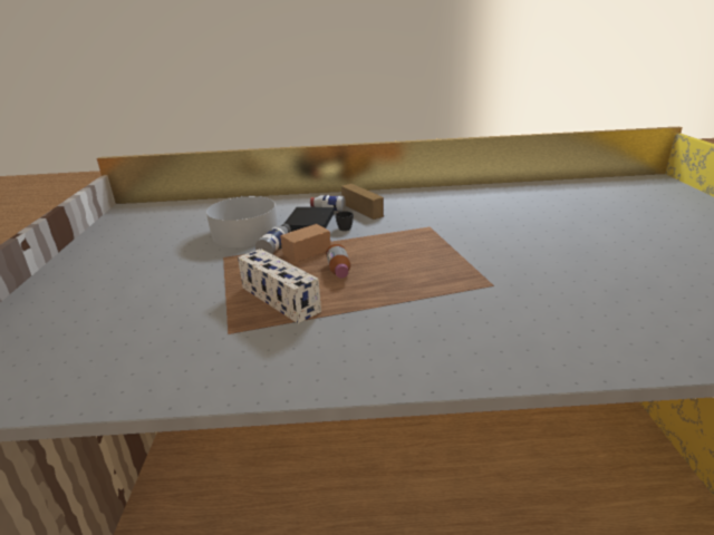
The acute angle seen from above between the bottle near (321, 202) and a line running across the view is 15°.
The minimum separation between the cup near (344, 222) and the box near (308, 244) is 0.091 m.
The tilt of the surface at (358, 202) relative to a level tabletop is 90°.
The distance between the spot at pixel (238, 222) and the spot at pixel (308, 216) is 0.235 m.
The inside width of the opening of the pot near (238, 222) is 0.187 m.
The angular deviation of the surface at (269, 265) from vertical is 90°.
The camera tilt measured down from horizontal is 27°.
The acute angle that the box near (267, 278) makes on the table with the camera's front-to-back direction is 41°.
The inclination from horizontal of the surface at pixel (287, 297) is 90°.
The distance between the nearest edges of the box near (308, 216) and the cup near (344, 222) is 0.031 m.
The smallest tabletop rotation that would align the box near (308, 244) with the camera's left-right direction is 38°.
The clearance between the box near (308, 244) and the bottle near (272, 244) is 0.014 m.
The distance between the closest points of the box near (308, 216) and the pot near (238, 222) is 0.015 m.
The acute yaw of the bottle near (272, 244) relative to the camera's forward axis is 18°.
